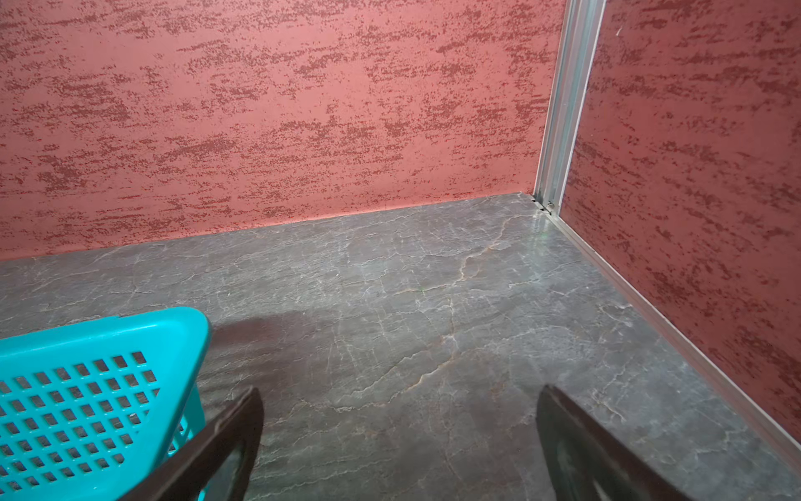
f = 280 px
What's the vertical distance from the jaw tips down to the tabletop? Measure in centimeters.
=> 12.0 cm
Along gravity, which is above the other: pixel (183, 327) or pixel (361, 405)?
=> Pixel (183, 327)
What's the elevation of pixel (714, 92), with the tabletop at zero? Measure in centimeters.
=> 15.0 cm
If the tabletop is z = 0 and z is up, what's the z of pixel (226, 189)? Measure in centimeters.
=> 5.6 cm
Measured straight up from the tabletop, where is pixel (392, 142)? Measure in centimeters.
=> 9.2 cm
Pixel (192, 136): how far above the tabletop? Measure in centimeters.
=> 13.8 cm
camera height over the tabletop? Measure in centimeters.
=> 21.5 cm
